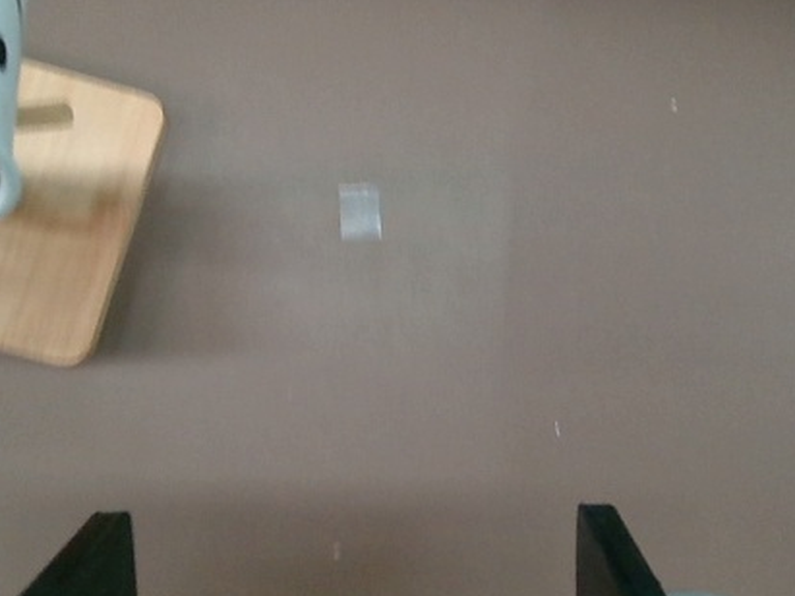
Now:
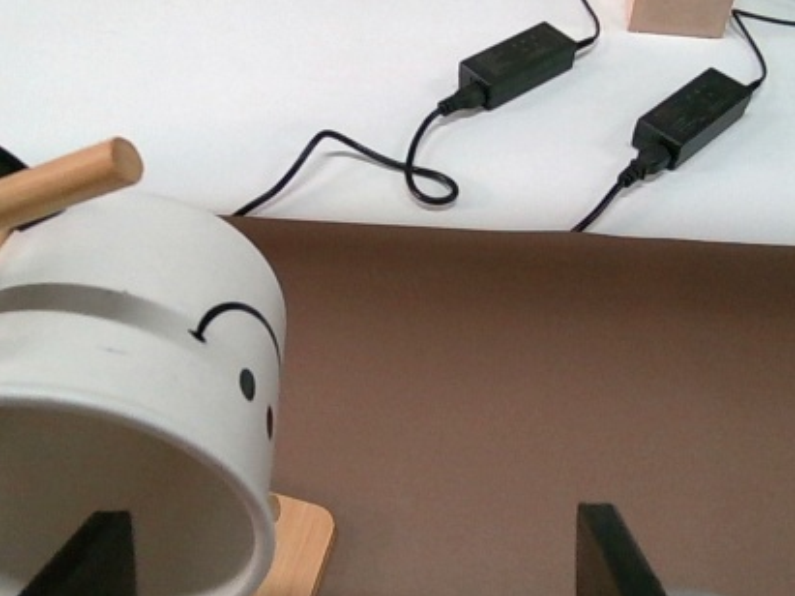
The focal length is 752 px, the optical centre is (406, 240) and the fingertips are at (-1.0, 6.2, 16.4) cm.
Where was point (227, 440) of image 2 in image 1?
out of view
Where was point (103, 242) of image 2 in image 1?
out of view
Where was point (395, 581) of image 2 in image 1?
[226, 161]
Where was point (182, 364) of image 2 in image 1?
out of view
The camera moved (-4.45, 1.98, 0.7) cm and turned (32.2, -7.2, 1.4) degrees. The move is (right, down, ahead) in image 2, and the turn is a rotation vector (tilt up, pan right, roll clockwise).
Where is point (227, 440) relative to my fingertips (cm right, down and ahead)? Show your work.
In image 1: out of view, so can't triangulate
Estimated depth: about 16.3 cm
Right of the camera = (x - centre x) * depth / focal length = (227 - 406) * 16.3 / 752 = -3.9 cm
Down from the camera = (y - centre y) * depth / focal length = (440 - 240) * 16.3 / 752 = 4.3 cm
Offset = (right, down, depth) - fingertips = (-3.9, 4.3, 16.3) - (-1.0, 6.2, 16.4) = (-2.9, -1.9, -0.1) cm
If I closed now, would that point be between the fingertips? no
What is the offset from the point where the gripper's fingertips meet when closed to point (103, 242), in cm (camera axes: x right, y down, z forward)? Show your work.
In image 1: out of view, so can't triangulate
Estimated depth: about 18.7 cm
Right of the camera = (x - centre x) * depth / focal length = (103 - 406) * 18.7 / 752 = -7.5 cm
Down from the camera = (y - centre y) * depth / focal length = (242 - 240) * 18.7 / 752 = 0.0 cm
Offset = (right, down, depth) - fingertips = (-7.5, 0.0, 18.7) - (-1.0, 6.2, 16.4) = (-6.5, -6.2, 2.3) cm
If I closed now, would that point be between the fingertips? no
